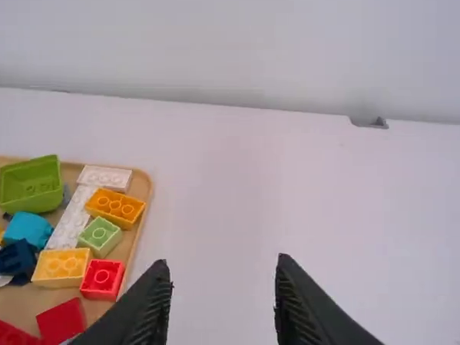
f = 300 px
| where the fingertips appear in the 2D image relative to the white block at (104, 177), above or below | below |
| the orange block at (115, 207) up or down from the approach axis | down |
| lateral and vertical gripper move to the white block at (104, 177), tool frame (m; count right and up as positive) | [-0.15, -0.12] |
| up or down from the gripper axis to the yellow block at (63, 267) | down |
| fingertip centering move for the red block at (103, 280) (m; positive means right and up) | [-0.12, -0.16] |
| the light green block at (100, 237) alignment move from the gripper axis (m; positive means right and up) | [-0.13, -0.14] |
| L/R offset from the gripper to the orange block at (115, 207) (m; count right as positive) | -0.13 |
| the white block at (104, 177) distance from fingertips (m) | 0.34 |
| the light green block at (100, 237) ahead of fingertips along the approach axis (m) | 0.18 |
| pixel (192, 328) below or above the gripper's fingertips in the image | below |
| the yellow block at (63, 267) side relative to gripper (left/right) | left |
